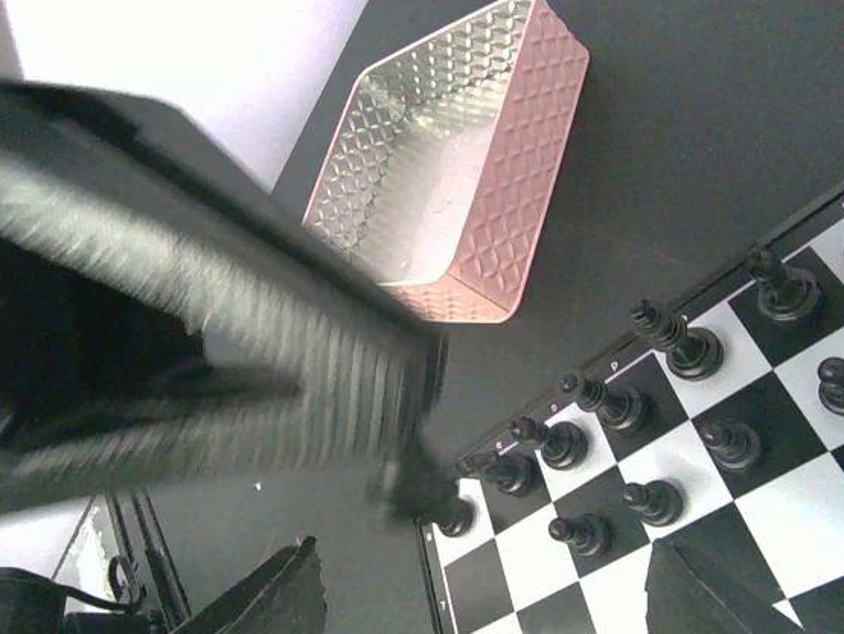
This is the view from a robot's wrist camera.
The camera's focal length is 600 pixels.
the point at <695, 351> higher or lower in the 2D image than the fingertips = higher
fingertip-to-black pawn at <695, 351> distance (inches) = 5.3
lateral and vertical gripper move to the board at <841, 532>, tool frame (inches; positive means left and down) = [-4.0, 1.7]
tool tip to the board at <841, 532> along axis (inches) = 2.3
